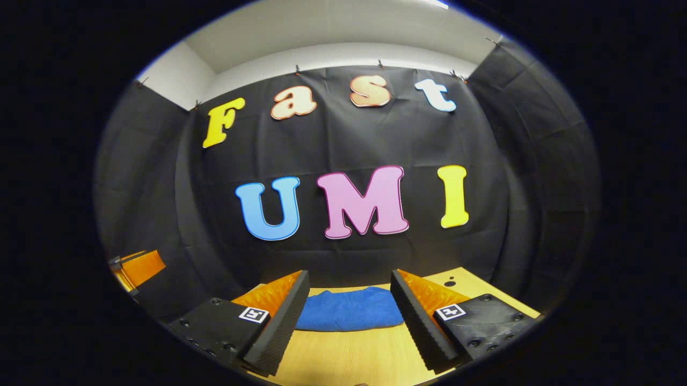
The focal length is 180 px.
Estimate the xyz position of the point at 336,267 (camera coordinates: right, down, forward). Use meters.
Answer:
(-0.038, 0.369, 0.730)

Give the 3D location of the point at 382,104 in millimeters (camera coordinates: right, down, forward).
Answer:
(191, -534, 734)

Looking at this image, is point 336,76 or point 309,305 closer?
point 309,305

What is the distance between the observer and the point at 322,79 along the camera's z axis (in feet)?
2.421

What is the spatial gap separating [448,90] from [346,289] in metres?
1.430

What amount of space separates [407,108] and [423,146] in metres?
0.249

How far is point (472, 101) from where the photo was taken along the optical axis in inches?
28.06

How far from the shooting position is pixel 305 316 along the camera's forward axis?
0.516 metres

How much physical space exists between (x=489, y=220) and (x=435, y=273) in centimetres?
44.5

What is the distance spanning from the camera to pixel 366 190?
713 mm

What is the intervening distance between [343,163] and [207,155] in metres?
0.797

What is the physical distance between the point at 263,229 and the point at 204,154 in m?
0.633

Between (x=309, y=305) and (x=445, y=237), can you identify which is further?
(x=445, y=237)

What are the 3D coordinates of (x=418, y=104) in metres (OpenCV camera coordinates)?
(0.393, -0.556, 0.721)

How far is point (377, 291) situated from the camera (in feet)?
2.218

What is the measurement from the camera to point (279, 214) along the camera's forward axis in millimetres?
732

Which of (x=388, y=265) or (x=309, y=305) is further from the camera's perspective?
(x=388, y=265)

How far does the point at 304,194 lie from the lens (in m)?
0.726

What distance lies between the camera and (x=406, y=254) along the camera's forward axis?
71.0 centimetres

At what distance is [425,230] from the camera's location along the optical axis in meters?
0.702

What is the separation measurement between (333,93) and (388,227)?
796 millimetres
